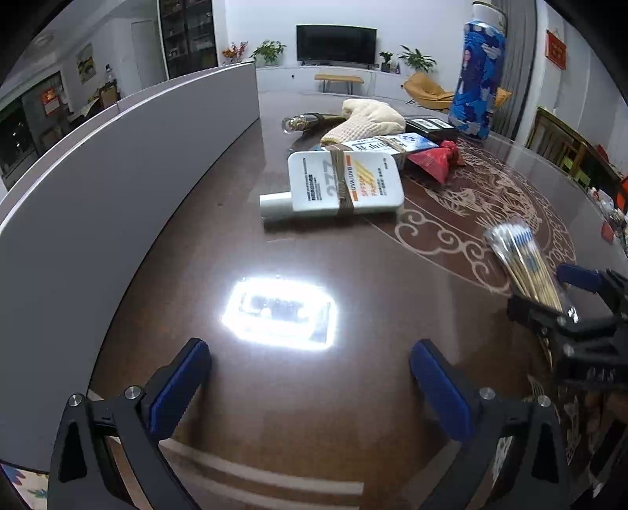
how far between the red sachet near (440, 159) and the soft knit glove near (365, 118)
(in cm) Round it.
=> 10 centimeters
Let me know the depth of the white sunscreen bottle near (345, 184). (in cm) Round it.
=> 17 centimeters
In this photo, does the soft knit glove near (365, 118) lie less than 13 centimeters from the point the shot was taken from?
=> No
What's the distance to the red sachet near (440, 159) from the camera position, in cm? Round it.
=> 19 centimeters
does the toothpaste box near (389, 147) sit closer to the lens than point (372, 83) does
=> Yes
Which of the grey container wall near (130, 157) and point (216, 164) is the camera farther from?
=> Point (216, 164)
